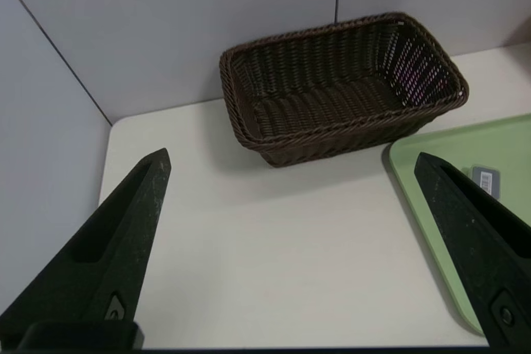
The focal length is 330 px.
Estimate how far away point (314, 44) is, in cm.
50.8
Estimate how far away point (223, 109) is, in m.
0.58
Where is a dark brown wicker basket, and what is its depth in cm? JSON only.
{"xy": [336, 88], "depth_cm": 55.5}
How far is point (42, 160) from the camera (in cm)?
38.8
